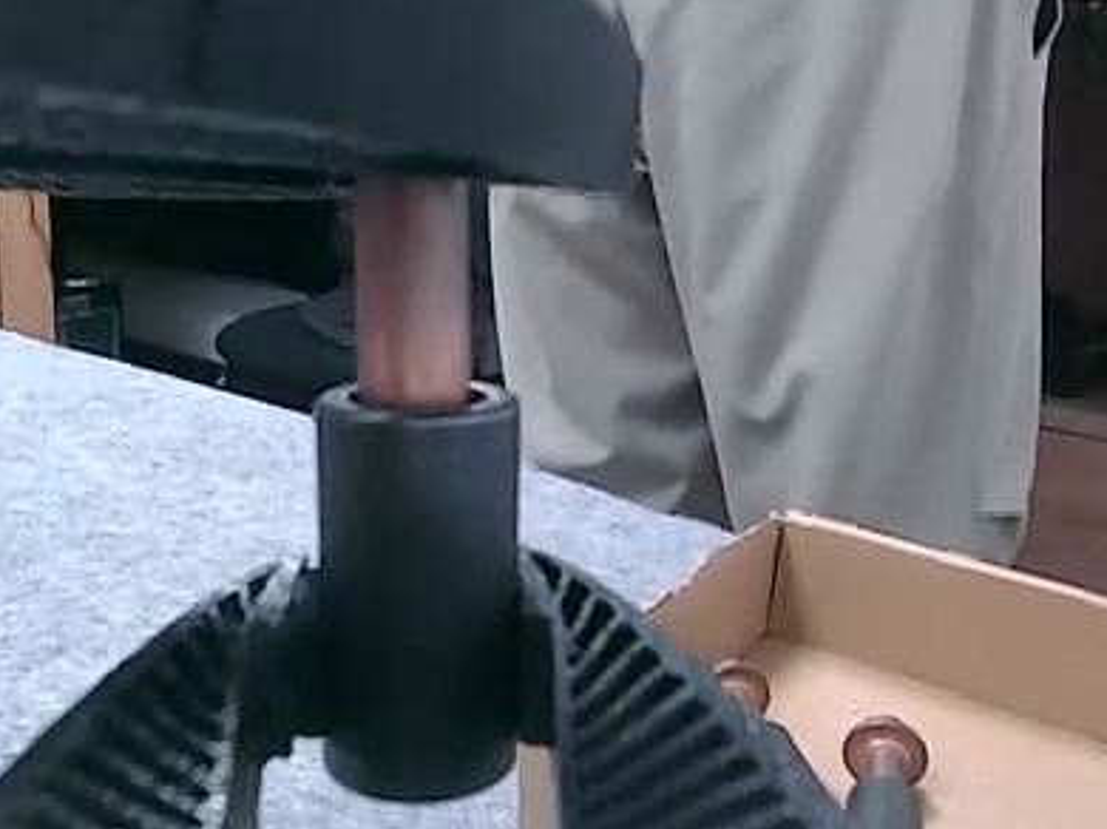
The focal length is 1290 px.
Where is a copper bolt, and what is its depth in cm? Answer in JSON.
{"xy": [881, 748], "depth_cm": 31.6}
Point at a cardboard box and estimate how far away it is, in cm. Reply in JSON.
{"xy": [1091, 725], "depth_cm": 35.0}
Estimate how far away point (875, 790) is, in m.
0.301
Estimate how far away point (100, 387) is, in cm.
58.5
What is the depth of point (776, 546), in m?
0.395
